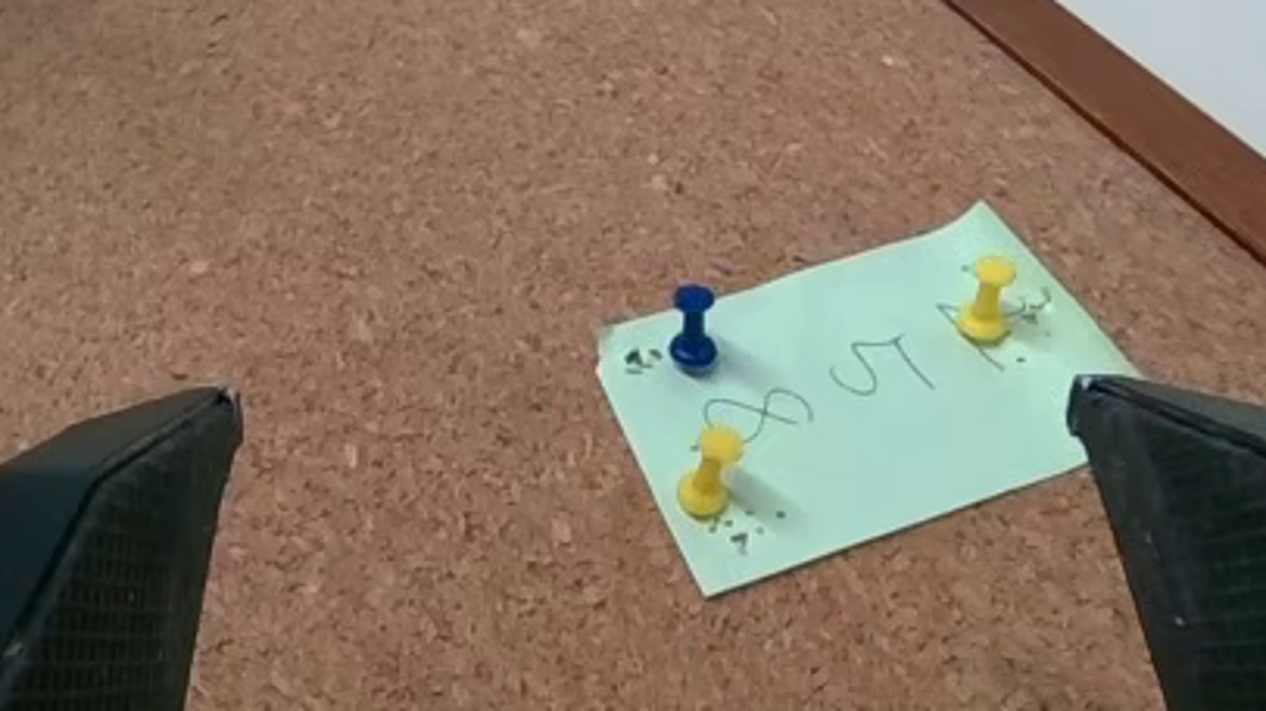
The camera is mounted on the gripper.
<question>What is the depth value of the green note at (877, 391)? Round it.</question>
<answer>~19 centimetres</answer>
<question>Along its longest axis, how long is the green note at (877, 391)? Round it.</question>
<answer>~8 centimetres</answer>
